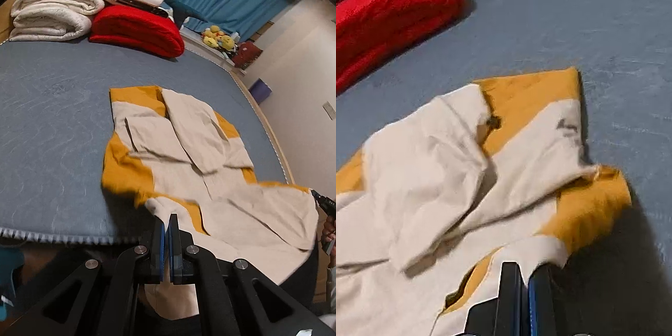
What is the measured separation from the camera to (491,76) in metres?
0.77

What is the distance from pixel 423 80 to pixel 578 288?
696mm

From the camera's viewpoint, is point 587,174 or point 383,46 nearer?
point 587,174

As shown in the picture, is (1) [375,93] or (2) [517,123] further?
(1) [375,93]

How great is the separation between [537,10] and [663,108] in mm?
524

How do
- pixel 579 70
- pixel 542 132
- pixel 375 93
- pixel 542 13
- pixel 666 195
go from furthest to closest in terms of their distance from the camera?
1. pixel 375 93
2. pixel 542 13
3. pixel 579 70
4. pixel 542 132
5. pixel 666 195

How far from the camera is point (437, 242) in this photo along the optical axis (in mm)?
482

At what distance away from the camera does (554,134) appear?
0.52 meters

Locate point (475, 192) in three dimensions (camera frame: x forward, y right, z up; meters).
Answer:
(0.504, -0.040, -0.035)

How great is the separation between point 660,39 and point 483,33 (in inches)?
19.60

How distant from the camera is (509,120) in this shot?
60.3 centimetres

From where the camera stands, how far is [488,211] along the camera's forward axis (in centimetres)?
48.4

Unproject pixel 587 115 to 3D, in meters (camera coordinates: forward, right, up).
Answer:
(0.561, 0.132, 0.083)

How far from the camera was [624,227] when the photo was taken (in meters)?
0.42

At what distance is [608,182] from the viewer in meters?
0.43

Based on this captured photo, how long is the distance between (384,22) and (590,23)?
2.068 ft

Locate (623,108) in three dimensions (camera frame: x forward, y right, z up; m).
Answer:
(0.535, 0.184, 0.092)

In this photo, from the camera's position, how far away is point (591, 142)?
0.53 metres

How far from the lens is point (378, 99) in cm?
98.0

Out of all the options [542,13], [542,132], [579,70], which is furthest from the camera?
[542,13]

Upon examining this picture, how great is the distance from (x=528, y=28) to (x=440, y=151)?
0.44m

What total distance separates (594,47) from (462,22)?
535 millimetres

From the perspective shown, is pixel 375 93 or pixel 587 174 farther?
pixel 375 93
